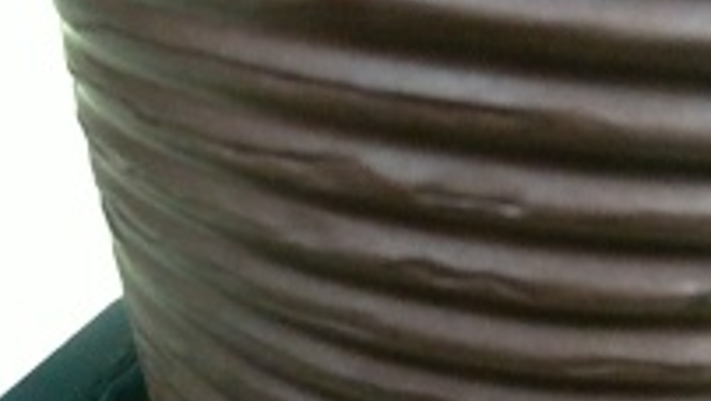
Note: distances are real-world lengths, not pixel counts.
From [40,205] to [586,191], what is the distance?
21.6cm

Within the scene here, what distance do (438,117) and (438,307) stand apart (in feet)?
0.03

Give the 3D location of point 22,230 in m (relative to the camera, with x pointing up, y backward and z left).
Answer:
(-0.009, -0.220, 0.087)

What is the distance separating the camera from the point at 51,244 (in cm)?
21.9

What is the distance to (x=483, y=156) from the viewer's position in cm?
3.9

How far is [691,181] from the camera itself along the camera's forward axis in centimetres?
3.8

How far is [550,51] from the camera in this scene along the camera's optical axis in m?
0.04

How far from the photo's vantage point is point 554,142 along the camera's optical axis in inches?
1.50

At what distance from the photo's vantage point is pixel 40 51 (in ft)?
0.98

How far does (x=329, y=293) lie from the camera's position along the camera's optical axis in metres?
0.04

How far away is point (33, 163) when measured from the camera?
0.24m

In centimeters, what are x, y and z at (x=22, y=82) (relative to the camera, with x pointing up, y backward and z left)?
(3.8, -27.8, 10.8)

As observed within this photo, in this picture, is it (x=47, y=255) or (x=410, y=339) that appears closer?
(x=410, y=339)

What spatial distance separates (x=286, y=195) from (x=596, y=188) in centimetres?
1.7

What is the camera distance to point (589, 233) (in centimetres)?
3.9

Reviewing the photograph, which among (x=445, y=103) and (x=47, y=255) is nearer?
(x=445, y=103)

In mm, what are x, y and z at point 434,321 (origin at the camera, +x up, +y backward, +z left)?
(-7, -42, -4)

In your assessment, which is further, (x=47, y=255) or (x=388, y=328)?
(x=47, y=255)

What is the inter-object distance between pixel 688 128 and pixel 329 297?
21 mm

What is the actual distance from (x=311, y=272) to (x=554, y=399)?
0.051ft
